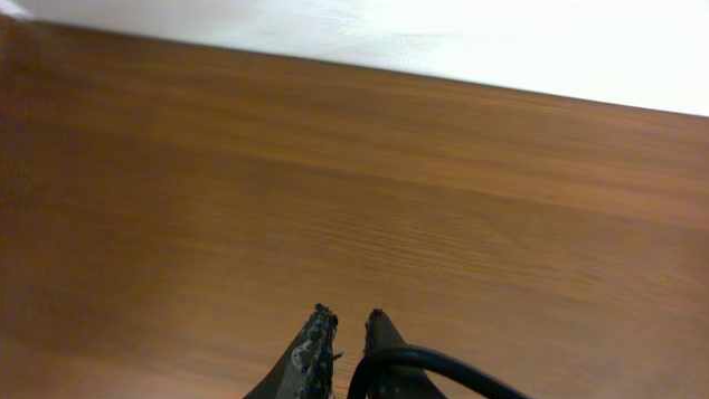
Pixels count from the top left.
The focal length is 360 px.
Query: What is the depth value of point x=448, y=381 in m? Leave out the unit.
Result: 0.401
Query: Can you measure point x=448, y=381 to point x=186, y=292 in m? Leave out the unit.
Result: 0.323
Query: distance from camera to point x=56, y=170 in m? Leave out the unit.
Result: 0.479
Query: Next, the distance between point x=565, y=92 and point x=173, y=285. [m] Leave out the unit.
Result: 0.552
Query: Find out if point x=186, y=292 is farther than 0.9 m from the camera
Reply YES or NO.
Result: NO
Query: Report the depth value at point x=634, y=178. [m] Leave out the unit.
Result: 0.447
